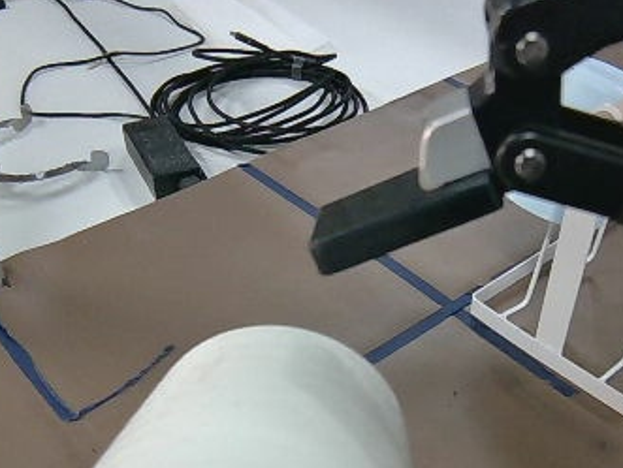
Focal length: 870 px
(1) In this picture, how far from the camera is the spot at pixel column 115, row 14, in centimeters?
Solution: The depth is 117 cm.
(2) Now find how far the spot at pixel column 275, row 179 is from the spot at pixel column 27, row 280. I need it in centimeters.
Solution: Best guess: 21 cm.
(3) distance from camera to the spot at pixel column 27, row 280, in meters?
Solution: Depth: 0.61 m.
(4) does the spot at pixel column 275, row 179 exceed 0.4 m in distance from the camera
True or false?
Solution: true
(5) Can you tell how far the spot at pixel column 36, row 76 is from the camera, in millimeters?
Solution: The camera is 1028 mm from the spot at pixel column 36, row 76.
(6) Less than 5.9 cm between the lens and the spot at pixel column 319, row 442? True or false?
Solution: false
